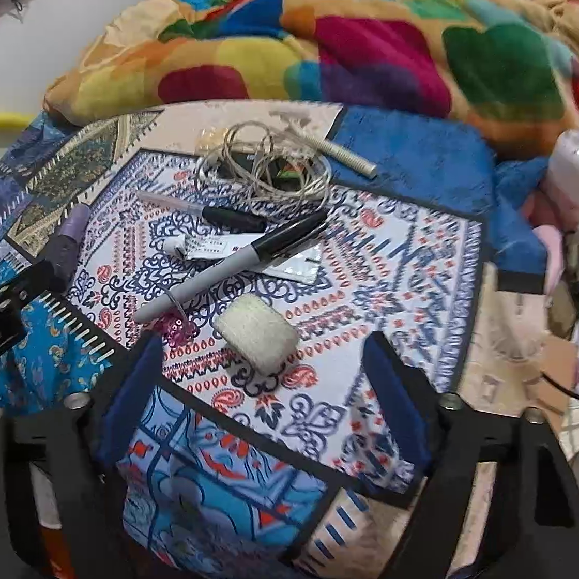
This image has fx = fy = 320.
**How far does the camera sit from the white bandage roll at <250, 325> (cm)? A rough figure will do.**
Estimated at 14 cm.

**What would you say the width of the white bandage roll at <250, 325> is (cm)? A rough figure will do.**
Approximately 3 cm.

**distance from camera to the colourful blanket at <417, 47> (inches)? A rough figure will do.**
It's roughly 11 in from the lens.

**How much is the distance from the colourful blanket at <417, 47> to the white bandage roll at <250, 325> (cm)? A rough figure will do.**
I get 34 cm.

